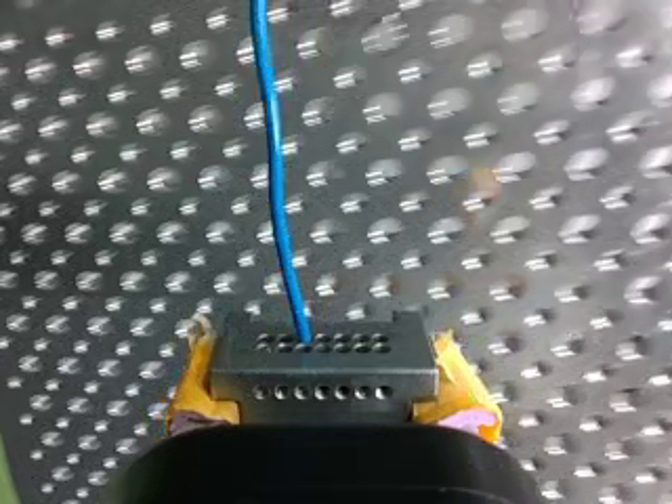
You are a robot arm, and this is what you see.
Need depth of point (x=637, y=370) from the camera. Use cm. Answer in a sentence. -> Along the camera's viewing axis, point (x=637, y=370) is 21.1cm out.
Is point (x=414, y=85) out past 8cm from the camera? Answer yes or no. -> yes
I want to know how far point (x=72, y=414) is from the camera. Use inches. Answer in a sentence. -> The estimated depth of point (x=72, y=414) from the camera is 11.0in.
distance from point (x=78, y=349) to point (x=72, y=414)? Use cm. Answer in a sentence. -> A straight line from point (x=78, y=349) to point (x=72, y=414) would be 3.6cm long.
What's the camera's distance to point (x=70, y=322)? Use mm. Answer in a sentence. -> Relative to the camera, point (x=70, y=322) sits at a depth of 259mm.
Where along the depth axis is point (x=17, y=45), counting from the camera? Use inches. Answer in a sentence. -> The camera is separated from point (x=17, y=45) by 8.6in.
